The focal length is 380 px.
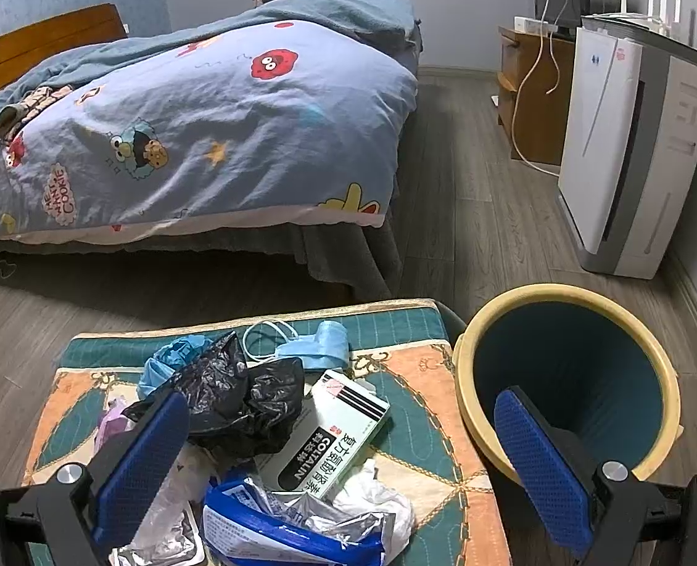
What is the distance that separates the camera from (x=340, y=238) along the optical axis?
627 mm

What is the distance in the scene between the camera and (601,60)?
0.611m

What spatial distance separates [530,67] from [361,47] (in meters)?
0.911

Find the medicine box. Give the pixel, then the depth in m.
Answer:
(340,441), 0.311 m

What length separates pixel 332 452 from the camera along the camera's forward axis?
0.996 feet

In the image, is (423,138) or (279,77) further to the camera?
(423,138)

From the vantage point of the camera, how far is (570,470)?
0.068 m

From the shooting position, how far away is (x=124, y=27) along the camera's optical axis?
2.056 m

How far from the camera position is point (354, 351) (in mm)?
412

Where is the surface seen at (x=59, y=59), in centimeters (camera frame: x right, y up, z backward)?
(-133.9, 105.6, -114.5)

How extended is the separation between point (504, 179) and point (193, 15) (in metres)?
3.112

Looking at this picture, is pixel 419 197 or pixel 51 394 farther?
pixel 419 197

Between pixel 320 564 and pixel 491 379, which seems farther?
pixel 491 379

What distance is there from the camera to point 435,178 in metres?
1.214

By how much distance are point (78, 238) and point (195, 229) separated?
1.344 ft

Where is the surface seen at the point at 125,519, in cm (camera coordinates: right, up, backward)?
(-5.0, -5.4, -6.3)

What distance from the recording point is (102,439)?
29.3 centimetres

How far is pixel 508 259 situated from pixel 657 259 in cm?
42.2
